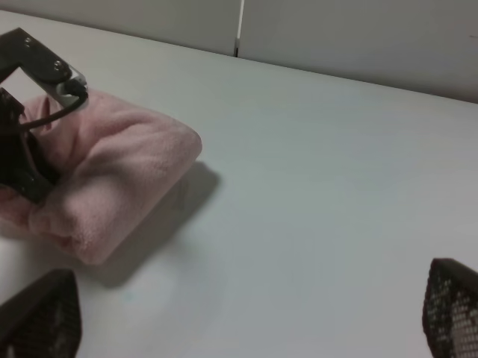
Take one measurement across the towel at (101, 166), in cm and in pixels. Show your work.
Physical size ≈ 15.8 cm
Opposite edges: (56, 244), (137, 107)
Size in pixels = √((137 − 56)² + (244 − 107)²) = 159 px
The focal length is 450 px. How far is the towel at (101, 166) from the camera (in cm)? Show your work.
Distance = focal length × physical size / size in pixels = 450 × 15.8 / 159 = 44.7 cm
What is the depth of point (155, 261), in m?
0.425
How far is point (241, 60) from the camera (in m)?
0.676
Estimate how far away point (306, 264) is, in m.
0.446
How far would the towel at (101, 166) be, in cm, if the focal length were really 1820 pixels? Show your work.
Distance = focal length × physical size / size in pixels = 1820 × 15.8 / 159 = 180.9 cm
